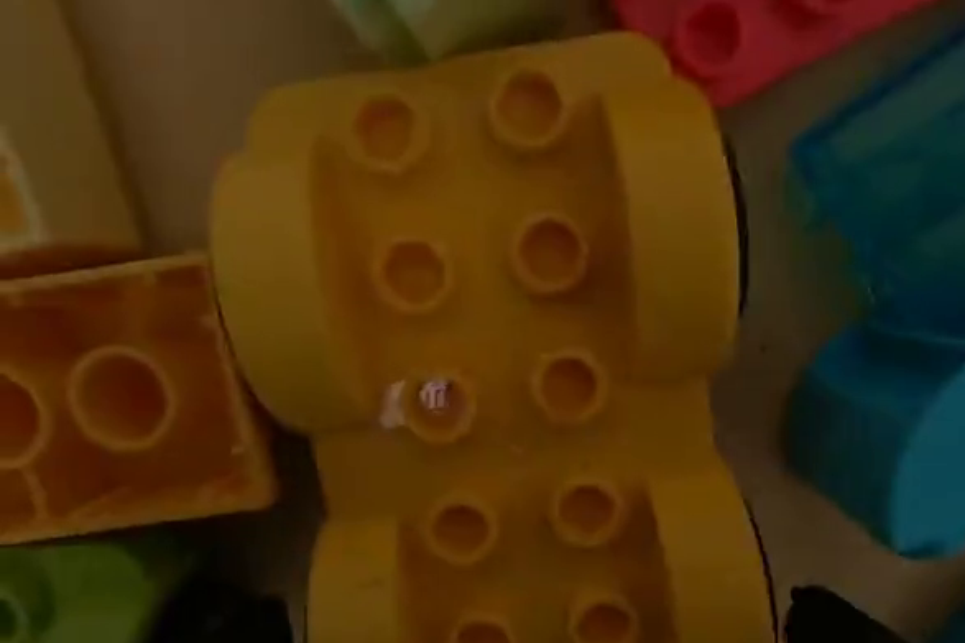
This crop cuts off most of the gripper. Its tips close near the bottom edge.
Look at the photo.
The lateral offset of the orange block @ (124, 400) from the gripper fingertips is 2.1 inches left.
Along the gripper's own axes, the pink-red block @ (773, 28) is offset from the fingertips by 1.2 inches right, 3.1 inches up and 1.0 inches forward.
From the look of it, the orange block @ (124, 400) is 3.2 inches from the camera.
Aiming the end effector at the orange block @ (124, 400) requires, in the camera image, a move up.
